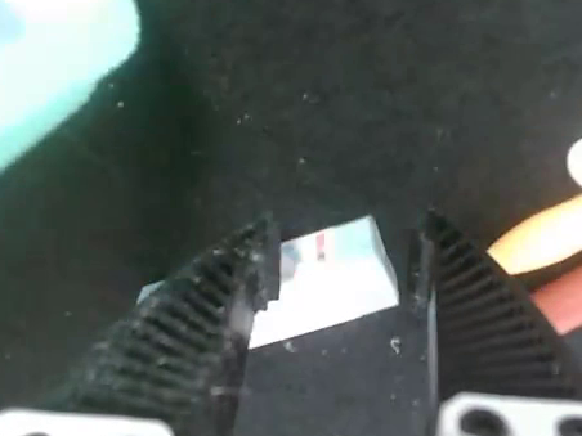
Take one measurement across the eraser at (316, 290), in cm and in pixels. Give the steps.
True span ~ 2.4 cm
Opposite edges: (301, 237), (327, 327)
Span in pixels = sqrt((327 - 301)**2 + (327 - 237)**2) = 94 px
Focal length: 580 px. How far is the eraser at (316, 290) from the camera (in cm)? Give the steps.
Distance = focal length * true span / span in pixels = 580 * 2.4 / 94 = 14.8 cm
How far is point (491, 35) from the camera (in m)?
0.12
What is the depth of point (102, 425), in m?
0.07
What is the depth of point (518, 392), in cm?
8.2
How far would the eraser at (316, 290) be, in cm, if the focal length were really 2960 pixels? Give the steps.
Distance = focal length * true span / span in pixels = 2960 * 2.4 / 94 = 75.6 cm
